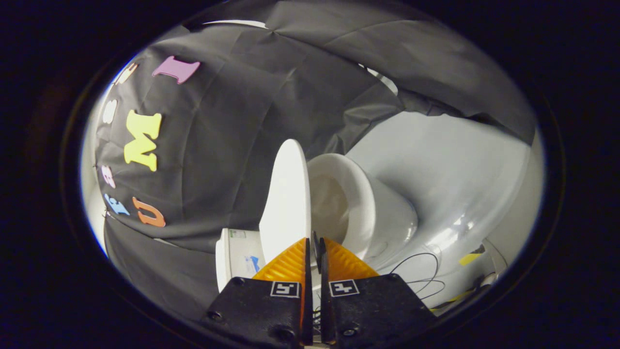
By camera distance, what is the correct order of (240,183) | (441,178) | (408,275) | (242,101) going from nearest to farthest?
1. (408,275)
2. (441,178)
3. (242,101)
4. (240,183)

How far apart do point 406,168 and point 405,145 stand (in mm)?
147

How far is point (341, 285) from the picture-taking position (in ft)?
0.20

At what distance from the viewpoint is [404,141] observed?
0.67 meters

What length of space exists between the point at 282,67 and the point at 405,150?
771mm

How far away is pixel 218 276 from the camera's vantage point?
0.40 m

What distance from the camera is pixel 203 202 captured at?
88.9 centimetres

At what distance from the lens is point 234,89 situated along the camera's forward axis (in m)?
0.61

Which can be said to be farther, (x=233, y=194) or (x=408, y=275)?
(x=233, y=194)

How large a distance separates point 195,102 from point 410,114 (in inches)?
45.88

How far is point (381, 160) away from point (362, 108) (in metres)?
0.38

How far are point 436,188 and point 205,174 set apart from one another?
1195 mm

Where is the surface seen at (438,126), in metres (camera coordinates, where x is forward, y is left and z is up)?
(0.504, -0.570, 0.266)

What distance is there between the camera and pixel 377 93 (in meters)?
0.71

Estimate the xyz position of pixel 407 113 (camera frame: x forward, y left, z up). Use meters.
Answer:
(0.694, -0.522, 0.411)

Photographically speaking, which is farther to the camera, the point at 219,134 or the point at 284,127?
the point at 284,127

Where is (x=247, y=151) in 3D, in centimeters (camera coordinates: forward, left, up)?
(86.5, 40.3, 17.0)

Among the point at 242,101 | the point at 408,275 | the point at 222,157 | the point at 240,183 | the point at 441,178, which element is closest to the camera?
the point at 408,275

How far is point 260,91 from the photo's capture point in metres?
0.69

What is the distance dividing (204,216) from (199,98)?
0.95 meters

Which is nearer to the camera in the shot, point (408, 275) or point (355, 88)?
point (408, 275)

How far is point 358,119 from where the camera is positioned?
2.893 ft

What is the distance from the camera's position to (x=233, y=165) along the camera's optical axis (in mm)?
869
